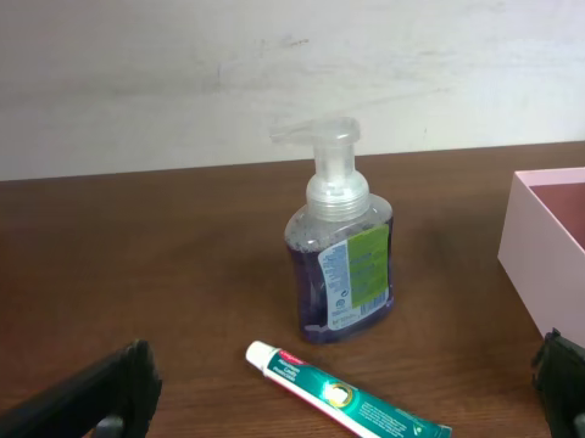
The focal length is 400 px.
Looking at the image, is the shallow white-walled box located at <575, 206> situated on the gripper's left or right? From what I can see, right.
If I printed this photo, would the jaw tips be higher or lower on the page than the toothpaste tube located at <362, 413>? The jaw tips are higher in the photo.
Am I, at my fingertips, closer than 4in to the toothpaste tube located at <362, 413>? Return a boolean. False
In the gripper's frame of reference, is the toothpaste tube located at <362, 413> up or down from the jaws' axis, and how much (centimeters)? The up/down offset of the toothpaste tube located at <362, 413> from the tool axis, in gripper coordinates, is 14.0cm down.
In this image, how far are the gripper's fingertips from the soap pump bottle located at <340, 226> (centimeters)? The fingertips are 16.3cm from the soap pump bottle located at <340, 226>.
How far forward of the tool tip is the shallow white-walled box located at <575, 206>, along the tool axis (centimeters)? Looks like 24.8cm.
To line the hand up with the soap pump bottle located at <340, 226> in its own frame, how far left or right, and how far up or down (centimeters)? To line the gripper up with the soap pump bottle located at <340, 226> in its own frame, it should move 0.6cm to the left and 4.5cm down.
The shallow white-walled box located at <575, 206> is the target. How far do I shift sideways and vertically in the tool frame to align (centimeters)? The sideways and vertical offset from the gripper's axis to the shallow white-walled box located at <575, 206> is 19.9cm to the right and 7.0cm down.
